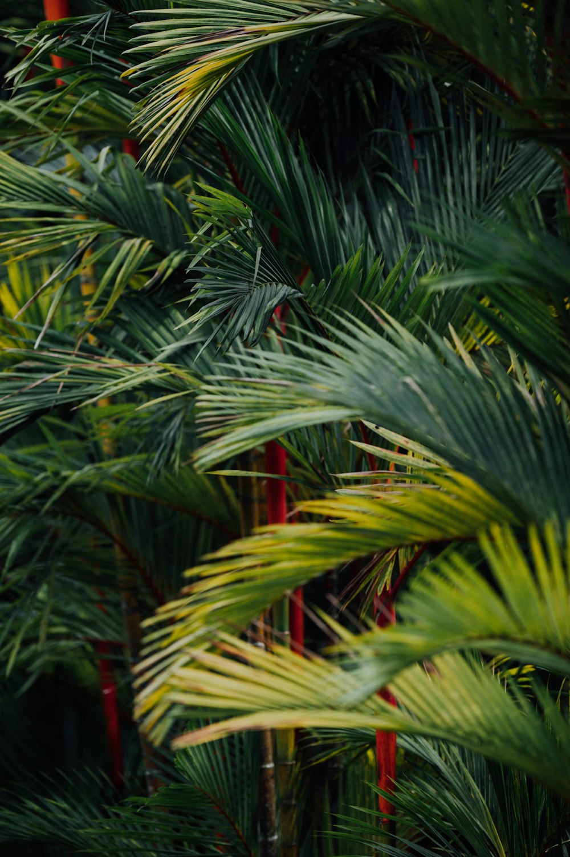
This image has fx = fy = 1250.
1. Could you work out the distance between pixel [341, 78] and the red stem segment at [110, 711] in m? A rough figure will do. Number only.
2.3
2. Could you work out the distance between pixel [475, 622] and pixel [468, 22] in m? A rough figure will do. Number only.
1.2
3. Is it more than 10 m from the camera to the red stem segment at [110, 711]? (yes/no)
no
4. I'd like to know which is nearer the camera: pixel [468, 22] or pixel [475, 622].
pixel [475, 622]
5. Estimate the camera's range to pixel [341, 78]. Answer in m. A rough figure will do. Number only.
3.5
6. Along the viewing direction, how far away is pixel [484, 150] in m? A rough figure will do. Number only.
3.3
